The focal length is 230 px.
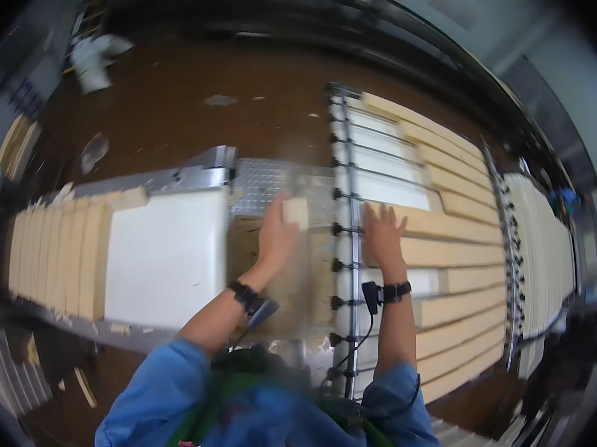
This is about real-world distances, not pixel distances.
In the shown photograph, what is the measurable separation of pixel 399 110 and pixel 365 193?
1.508 ft

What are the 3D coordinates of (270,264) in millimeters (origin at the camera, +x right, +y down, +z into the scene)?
(-53, 79, 433)

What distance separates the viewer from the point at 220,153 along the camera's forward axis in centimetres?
66.0

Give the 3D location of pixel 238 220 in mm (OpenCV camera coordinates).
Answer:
(-320, -15, 1200)

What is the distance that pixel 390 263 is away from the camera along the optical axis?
1.433 feet

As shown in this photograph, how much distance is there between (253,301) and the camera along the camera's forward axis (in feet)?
1.343

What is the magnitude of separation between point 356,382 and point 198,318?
418mm

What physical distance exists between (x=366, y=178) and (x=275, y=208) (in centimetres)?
33.6

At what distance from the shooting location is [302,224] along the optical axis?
528 mm

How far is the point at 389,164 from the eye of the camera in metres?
0.732

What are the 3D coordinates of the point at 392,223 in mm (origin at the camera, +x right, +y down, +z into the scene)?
(227, -2, 524)

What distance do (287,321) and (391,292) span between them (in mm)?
892

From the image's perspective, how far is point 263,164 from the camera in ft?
5.242

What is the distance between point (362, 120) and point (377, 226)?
460mm

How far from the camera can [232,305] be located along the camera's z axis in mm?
371

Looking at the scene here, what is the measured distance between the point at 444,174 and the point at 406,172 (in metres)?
0.198

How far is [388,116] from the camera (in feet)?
2.548

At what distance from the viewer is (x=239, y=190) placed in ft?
5.101
